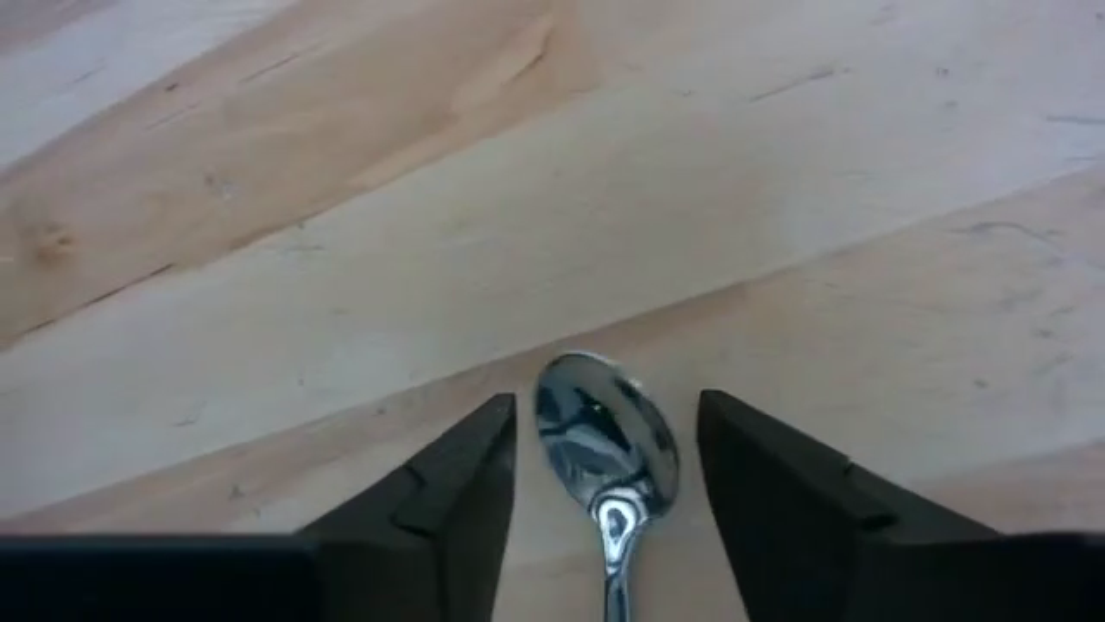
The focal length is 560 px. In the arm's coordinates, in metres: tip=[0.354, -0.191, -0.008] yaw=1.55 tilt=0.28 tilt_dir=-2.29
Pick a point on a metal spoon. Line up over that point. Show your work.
Metal spoon: pixel (603, 453)
Where the gripper would land: (609, 414)
Error right in the image ≈ -0.001 m
Error up in the image ≈ -0.006 m
Image right, in the arm's axes = (cos(yaw), sin(yaw)) = (cos(1.55), sin(1.55)) = (0.021, 1.000)
Image up, in the arm's axes = (-sin(yaw), cos(yaw)) = (-1.000, 0.021)
Move = error right × image right + error up × image up = -0.001 × (0.021, 1.000) + (-0.006) × (-1.000, 0.021) = (0.006, -0.001) m
Goal = tip + move = (0.354, -0.191) + (0.006, -0.001) = (0.360, -0.192) m
Distance to move = √(0.006² + (-0.001)²) = 0.006 m
Lined up to begin with (within 0.02 m)? 0.006 < 0.02, so yes
